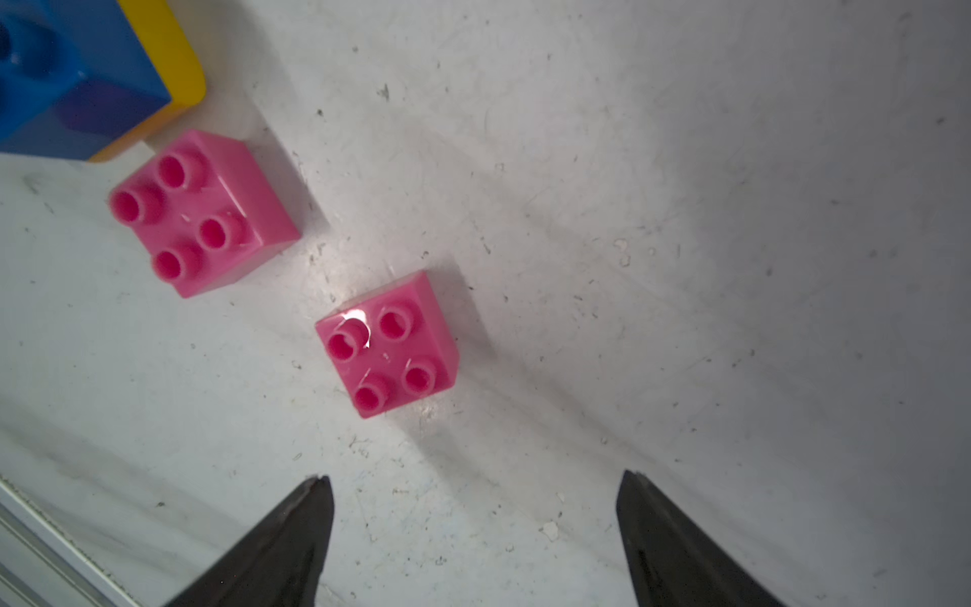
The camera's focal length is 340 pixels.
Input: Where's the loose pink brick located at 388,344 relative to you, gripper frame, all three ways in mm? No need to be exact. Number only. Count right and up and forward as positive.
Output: [-24, 35, 19]
